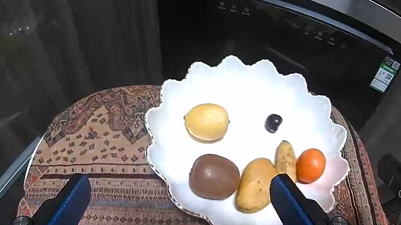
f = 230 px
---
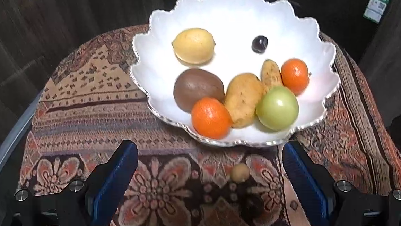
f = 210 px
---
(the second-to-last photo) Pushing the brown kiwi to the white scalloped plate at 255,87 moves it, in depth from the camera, farther
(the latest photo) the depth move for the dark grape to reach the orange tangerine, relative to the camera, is closer
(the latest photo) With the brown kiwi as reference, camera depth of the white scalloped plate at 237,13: farther.
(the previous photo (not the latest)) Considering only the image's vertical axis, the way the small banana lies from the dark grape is down.
